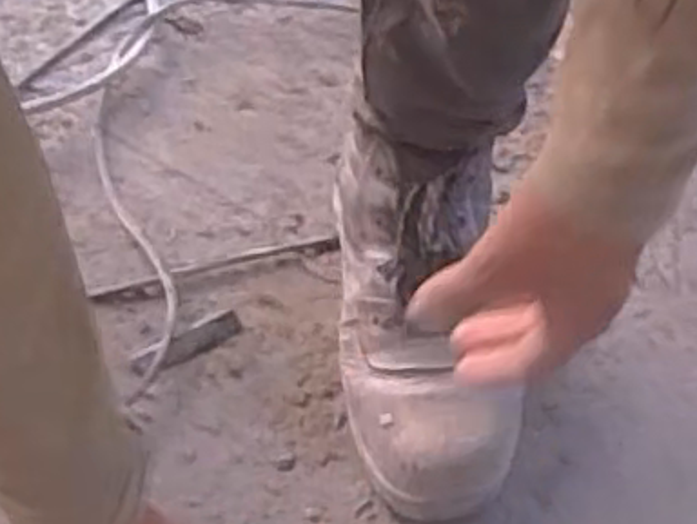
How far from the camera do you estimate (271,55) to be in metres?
0.92

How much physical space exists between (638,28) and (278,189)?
0.45 metres

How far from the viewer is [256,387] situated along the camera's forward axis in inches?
28.20

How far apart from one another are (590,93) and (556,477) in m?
0.31

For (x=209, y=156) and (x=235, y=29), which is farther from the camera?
(x=235, y=29)

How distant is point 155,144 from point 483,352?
38.5cm

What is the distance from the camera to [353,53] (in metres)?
0.93

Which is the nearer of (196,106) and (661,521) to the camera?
(661,521)

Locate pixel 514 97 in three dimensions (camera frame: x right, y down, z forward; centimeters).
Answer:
(9.3, -9.3, 62.2)

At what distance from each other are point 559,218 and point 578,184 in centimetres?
1.8

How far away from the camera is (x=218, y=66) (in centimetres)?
91.2

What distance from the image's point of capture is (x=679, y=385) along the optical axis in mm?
721

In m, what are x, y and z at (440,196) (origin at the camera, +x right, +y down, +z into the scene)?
(0.053, -0.037, 0.632)

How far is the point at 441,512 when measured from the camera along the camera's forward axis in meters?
0.63

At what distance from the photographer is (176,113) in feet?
2.87

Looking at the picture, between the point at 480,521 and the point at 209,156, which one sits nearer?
the point at 480,521

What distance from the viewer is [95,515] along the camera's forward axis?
454mm

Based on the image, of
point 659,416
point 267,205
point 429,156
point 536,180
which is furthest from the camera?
point 267,205

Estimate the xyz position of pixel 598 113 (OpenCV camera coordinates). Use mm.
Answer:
(98, -58, 434)

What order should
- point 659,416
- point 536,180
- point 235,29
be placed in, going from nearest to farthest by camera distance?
point 536,180 → point 659,416 → point 235,29

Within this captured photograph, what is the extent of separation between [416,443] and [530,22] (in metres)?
0.24

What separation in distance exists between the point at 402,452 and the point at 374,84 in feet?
0.68

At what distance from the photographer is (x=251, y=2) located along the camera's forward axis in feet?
3.13
